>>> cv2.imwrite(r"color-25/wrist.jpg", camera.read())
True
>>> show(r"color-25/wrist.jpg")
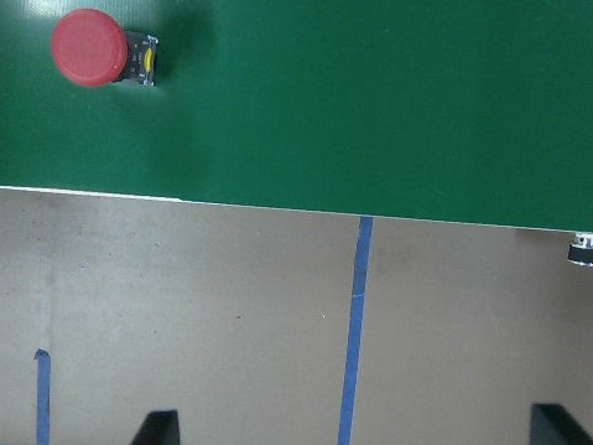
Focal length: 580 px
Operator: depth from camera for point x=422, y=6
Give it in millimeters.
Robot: 345
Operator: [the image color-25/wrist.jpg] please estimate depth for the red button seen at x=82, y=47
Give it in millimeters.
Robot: 306
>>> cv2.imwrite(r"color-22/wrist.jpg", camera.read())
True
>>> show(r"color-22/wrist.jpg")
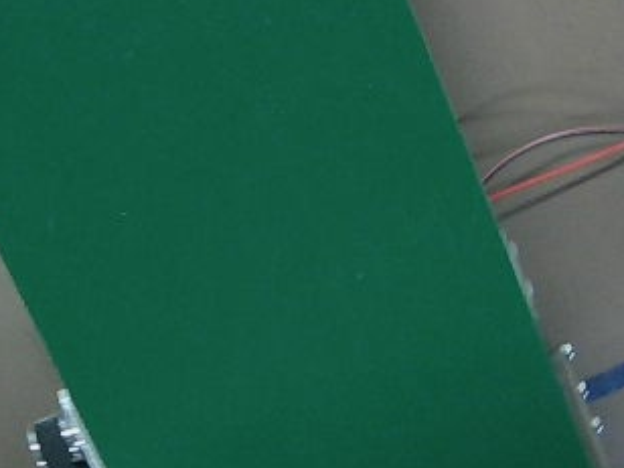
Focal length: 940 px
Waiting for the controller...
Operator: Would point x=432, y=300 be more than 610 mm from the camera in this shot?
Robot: no
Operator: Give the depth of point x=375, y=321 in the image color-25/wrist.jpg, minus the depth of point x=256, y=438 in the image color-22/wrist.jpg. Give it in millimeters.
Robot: 151
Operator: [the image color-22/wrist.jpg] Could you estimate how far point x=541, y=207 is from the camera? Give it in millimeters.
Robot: 377
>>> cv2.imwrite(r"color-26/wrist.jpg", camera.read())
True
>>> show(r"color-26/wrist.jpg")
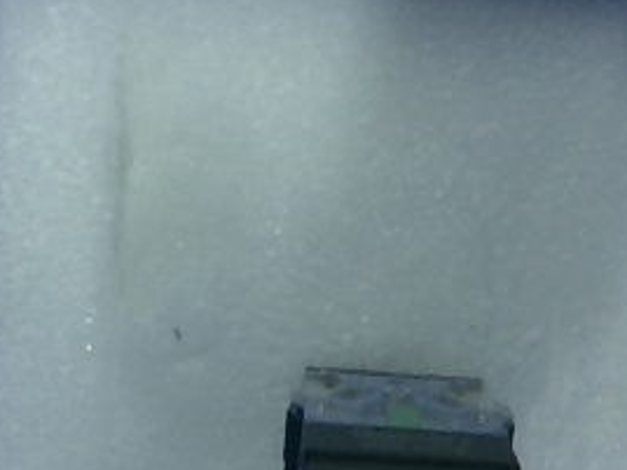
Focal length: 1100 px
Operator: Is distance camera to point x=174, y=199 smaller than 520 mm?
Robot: yes
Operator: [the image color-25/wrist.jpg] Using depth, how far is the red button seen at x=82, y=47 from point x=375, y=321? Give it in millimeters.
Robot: 286
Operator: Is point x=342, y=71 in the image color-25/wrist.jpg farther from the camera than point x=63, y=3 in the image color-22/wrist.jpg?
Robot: yes
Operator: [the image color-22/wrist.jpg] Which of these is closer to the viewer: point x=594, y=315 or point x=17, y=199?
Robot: point x=17, y=199
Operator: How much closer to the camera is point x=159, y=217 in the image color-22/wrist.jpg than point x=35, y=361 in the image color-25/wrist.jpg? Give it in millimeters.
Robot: 171
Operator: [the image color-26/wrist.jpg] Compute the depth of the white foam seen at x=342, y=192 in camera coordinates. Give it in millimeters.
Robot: 212
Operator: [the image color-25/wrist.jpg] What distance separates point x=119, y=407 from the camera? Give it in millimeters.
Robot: 466
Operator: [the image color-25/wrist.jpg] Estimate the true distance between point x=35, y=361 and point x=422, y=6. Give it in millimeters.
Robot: 389
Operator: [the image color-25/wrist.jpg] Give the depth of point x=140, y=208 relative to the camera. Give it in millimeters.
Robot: 439
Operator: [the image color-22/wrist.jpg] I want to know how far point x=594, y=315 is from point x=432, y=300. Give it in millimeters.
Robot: 113
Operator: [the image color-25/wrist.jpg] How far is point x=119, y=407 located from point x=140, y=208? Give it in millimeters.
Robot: 162
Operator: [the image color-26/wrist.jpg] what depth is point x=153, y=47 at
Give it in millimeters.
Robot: 204
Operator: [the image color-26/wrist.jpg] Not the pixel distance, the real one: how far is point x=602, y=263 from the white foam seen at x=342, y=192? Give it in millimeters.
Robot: 54
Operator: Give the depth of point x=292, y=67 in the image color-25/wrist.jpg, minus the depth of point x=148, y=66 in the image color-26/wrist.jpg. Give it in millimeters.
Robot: 149
